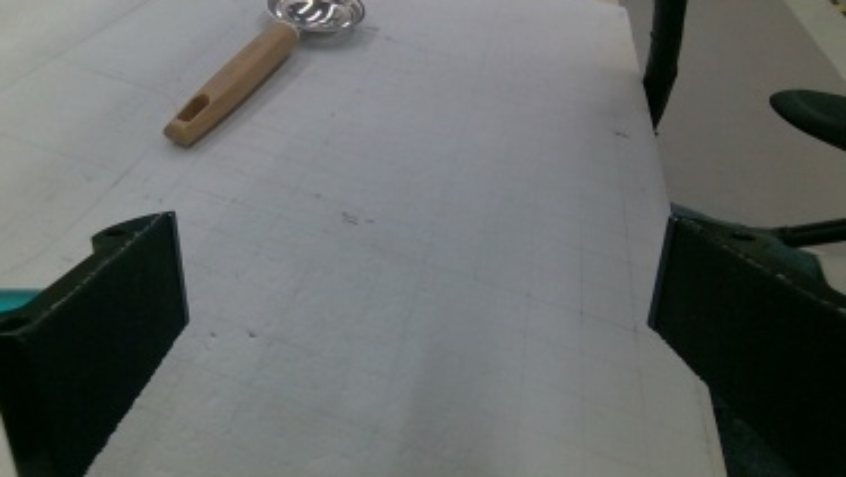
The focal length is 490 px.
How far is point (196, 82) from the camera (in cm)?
29.9
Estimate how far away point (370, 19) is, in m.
0.388
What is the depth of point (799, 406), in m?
0.062
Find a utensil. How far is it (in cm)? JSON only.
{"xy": [311, 7], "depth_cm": 36.4}
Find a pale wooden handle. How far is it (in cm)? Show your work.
Pixel: (244, 73)
Edges: (219, 70), (246, 97)
Apparent size = sqrt((246 - 219)^2 + (97 - 70)^2) = 38 px
Actual size ≈ 2.1 cm
Distance = focal length * actual size / apparent size = 490 * 2.1 / 38 = 27.1 cm
